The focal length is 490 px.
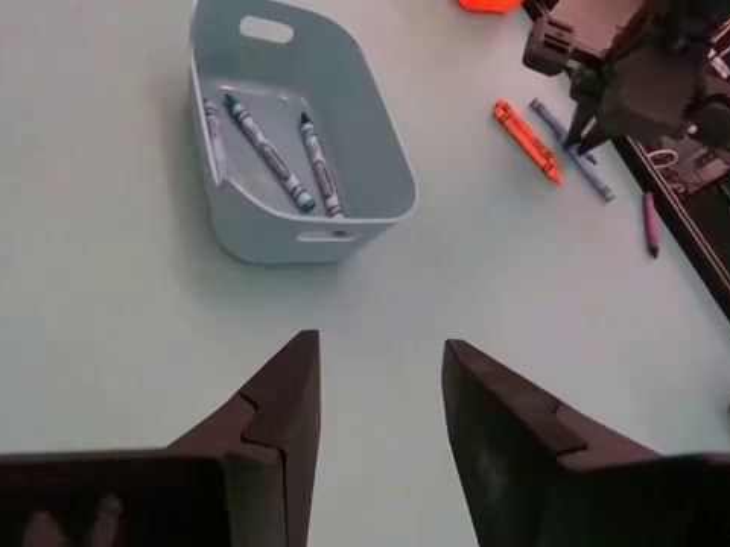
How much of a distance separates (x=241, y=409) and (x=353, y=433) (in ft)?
0.593

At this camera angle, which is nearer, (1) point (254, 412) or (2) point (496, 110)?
(1) point (254, 412)

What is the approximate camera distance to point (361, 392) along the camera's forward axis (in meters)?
0.254

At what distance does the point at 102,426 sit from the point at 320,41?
0.823ft

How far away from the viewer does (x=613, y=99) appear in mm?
391

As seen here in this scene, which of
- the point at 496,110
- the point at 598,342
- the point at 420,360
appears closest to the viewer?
the point at 420,360

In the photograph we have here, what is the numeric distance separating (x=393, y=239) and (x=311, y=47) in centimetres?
13.3

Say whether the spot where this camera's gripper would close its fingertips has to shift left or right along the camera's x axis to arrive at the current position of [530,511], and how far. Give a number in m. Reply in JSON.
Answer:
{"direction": "right", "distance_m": 0.018}

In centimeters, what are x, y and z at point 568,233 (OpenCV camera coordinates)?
(17.2, -3.4, 42.7)

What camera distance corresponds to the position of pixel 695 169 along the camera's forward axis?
263.6 centimetres

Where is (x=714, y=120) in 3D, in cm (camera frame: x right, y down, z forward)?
(28.9, -12.7, 41.9)

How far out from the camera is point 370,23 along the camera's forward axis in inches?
17.42

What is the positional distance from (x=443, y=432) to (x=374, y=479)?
0.051 metres

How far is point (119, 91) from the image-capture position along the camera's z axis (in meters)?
0.276

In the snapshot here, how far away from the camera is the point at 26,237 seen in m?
0.211

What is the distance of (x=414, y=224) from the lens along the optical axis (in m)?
0.340

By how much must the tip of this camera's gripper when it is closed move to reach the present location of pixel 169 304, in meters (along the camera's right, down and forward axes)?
(-0.098, -0.004, 0.119)

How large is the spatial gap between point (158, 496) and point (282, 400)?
0.037 meters

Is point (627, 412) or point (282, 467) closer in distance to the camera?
point (282, 467)

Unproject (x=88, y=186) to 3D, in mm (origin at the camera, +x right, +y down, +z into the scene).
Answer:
(-137, -43, 238)

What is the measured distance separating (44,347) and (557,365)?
298mm

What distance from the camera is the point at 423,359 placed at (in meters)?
0.285

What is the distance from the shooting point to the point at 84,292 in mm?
212

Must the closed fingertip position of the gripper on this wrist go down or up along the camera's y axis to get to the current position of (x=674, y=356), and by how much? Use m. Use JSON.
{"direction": "down", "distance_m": 0.049}

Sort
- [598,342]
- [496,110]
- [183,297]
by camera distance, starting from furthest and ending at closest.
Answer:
[496,110] > [598,342] > [183,297]

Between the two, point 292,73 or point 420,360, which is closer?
point 420,360

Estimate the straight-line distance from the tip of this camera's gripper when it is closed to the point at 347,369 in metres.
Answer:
0.152
